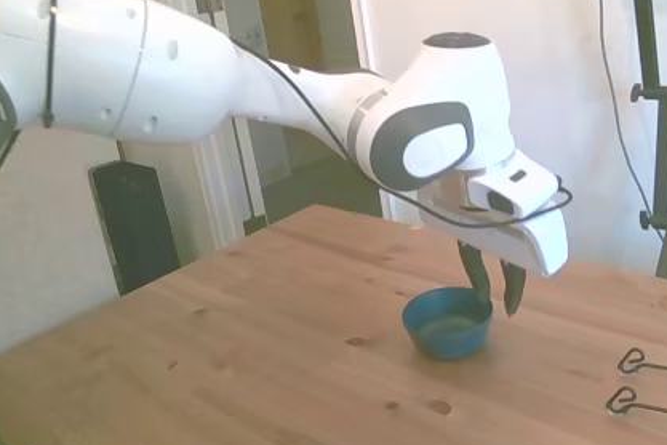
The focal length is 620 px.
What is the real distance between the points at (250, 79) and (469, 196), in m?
0.25
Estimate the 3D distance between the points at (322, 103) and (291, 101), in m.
0.04
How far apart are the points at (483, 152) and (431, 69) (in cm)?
10.6
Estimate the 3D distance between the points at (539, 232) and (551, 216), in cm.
2.3
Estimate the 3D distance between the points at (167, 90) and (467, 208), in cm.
35.5
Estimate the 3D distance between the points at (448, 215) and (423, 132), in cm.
19.9
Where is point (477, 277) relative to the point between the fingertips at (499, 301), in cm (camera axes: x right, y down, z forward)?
-2.8, -3.1, -0.7
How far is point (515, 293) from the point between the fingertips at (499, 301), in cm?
4.4
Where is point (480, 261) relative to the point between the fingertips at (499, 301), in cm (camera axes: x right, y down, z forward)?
-2.5, -5.2, -1.2
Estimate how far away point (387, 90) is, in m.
0.60
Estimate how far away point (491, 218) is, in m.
0.68
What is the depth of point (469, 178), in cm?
64.5
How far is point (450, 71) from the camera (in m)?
0.59
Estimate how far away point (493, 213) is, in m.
0.66
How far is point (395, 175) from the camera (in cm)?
57.6
